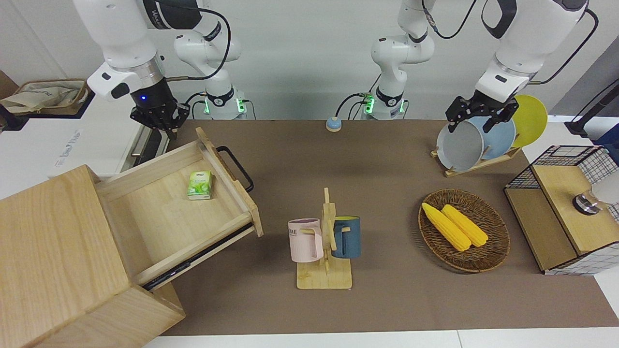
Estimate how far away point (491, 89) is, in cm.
58.2
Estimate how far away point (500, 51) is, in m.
0.59
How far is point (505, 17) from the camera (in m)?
0.56
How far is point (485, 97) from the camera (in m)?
0.65
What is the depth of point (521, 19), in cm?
52.8
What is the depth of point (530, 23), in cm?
51.4
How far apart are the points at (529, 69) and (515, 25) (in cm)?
8.8
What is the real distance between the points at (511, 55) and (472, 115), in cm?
16.5
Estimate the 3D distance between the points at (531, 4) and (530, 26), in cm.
3.6
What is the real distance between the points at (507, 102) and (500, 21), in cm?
17.1
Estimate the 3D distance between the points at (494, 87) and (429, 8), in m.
0.58
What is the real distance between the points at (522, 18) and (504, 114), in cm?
26.3
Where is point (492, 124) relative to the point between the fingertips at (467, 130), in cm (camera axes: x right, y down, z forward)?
4.5, -0.9, -3.1
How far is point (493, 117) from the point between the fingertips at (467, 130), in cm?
7.3
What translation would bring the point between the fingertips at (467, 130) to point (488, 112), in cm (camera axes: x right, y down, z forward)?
1.3, -3.2, -6.9
